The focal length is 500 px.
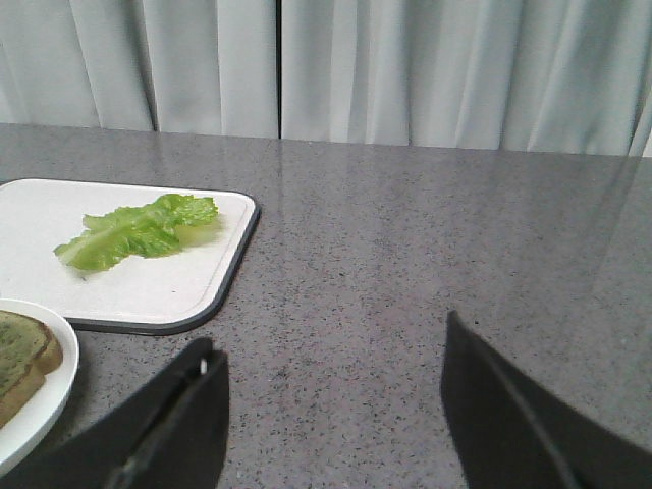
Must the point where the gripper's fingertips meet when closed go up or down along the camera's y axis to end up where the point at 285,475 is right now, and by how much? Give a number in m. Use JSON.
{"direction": "down", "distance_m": 0.110}

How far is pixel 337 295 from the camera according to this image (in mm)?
445

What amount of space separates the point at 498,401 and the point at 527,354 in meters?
0.339

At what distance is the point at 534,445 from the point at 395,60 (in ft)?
2.324

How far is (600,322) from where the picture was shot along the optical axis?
426mm

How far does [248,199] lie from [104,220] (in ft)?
0.520

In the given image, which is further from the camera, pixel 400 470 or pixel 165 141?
pixel 165 141

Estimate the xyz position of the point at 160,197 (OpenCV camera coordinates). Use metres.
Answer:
(-0.176, -0.039, 0.546)

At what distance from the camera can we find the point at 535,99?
744mm

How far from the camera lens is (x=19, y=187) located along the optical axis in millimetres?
600

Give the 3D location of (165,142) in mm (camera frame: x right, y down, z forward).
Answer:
(-238, -137, 763)

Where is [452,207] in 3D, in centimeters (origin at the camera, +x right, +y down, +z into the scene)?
(15.6, -3.1, 60.4)

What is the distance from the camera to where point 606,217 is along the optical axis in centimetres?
59.7

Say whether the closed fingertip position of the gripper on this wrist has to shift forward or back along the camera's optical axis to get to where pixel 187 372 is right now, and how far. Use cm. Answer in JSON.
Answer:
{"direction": "back", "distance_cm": 2.3}

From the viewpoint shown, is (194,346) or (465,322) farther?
(465,322)

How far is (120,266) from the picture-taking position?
0.468 m

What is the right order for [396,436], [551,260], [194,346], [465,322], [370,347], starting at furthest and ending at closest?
[551,260], [465,322], [370,347], [396,436], [194,346]

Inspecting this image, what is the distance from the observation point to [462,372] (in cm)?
10.0

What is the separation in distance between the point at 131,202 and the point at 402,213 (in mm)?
314

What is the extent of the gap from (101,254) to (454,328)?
420 mm

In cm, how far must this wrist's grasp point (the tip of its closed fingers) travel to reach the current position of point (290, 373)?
25.9

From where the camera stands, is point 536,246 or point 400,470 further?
point 536,246

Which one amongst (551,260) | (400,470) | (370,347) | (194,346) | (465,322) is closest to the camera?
(194,346)

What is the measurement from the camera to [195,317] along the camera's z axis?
403 mm

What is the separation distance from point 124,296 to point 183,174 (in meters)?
0.269

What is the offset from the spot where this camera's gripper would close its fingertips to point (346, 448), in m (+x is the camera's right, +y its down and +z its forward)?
(0.012, 0.102, 0.196)

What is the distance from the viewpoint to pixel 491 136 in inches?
30.58
